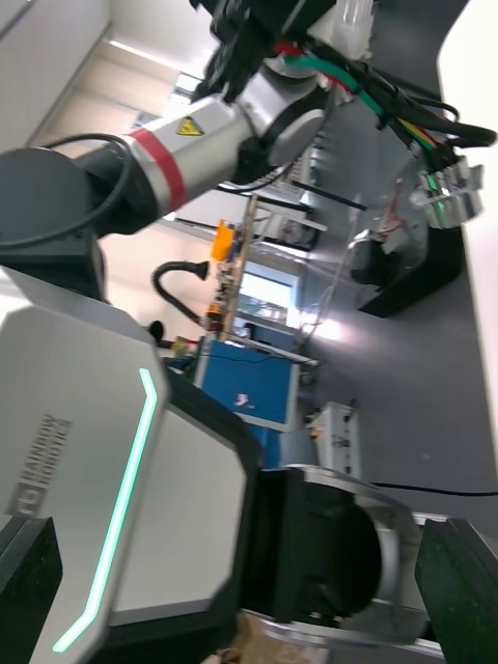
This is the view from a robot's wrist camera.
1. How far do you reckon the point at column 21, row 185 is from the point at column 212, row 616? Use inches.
Around 14.4 in.
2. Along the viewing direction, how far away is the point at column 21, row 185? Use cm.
Around 33.5 cm.
